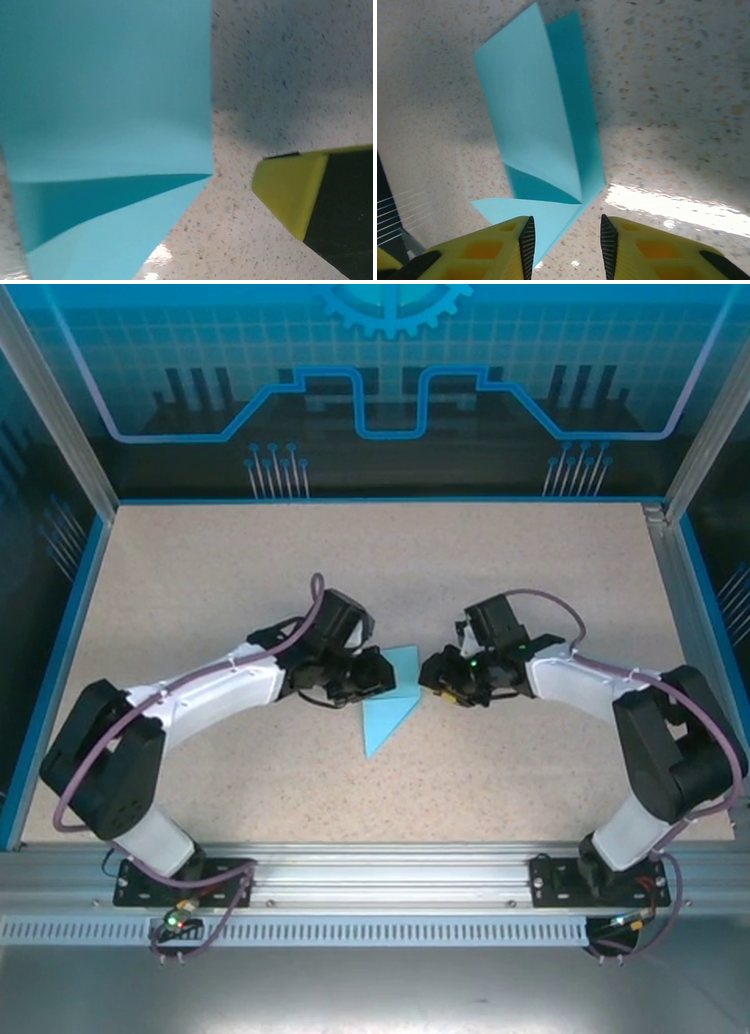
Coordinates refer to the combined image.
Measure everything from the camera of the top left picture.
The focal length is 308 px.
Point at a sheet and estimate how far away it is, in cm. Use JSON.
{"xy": [92, 105], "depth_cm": 15.4}
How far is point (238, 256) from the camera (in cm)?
23.9
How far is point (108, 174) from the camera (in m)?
0.166
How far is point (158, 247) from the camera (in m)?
0.194
